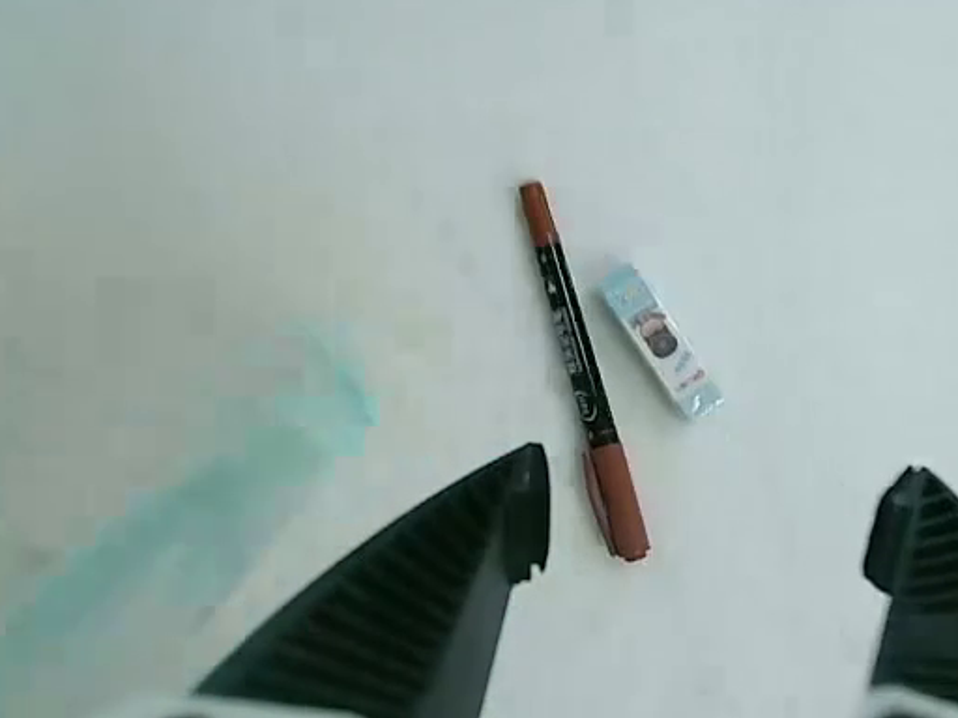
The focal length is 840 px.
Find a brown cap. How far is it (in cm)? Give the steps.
Pixel: (616, 498)
Opposite edges: (599, 448), (630, 560)
Size in pixels = √((630 − 599)² + (560 − 448)²) = 116 px
Physical size ≈ 3.8 cm
Depth = focal length × physical size ÷ size in pixels = 840 × 3.8 ÷ 116 = 27.5 cm
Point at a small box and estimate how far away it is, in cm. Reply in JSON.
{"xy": [661, 339], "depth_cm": 29.1}
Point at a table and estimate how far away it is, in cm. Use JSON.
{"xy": [872, 73], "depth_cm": 30.6}
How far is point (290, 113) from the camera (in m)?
0.294
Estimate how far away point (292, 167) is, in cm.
29.2
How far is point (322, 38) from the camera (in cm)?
29.7
